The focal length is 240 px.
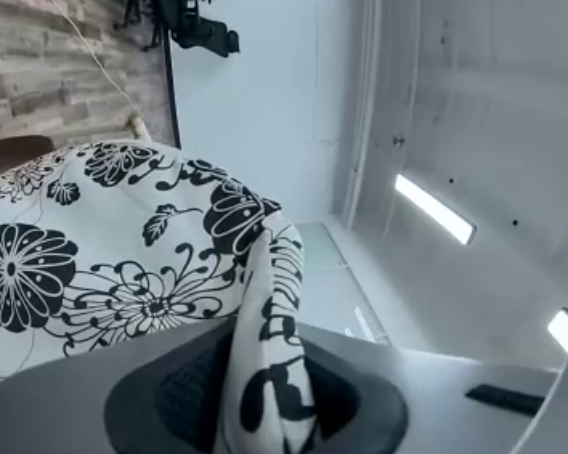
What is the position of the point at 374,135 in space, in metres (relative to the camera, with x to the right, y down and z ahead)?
(1.351, -1.297, 3.343)

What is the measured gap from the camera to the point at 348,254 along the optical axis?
3.517 m

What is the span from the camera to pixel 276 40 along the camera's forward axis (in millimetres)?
2375

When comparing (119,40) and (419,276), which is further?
(419,276)

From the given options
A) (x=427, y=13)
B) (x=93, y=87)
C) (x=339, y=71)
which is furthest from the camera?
(x=339, y=71)

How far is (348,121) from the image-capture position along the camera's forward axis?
3.153 meters

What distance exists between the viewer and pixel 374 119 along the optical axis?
324.0cm

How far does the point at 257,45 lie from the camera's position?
2.359 metres

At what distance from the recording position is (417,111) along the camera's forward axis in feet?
8.741

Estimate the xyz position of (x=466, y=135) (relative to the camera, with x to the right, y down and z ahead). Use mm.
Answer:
(1928, -882, 2177)

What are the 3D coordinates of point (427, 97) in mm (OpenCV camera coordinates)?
(1742, -1461, 2467)

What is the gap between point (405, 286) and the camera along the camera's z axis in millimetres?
2985

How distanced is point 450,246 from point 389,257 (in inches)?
34.80

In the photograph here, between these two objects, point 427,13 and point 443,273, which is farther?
point 443,273

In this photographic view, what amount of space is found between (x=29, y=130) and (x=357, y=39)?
342.6cm

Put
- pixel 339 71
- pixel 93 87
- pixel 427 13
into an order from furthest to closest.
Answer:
pixel 339 71
pixel 427 13
pixel 93 87

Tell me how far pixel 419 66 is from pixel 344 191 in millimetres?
2043

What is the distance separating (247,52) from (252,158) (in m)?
1.362

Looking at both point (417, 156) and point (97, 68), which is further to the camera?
point (417, 156)

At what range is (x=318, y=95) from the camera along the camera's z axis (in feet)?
9.447

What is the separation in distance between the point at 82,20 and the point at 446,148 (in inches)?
131.19

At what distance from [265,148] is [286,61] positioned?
1.149m

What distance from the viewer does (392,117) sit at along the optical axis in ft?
9.764
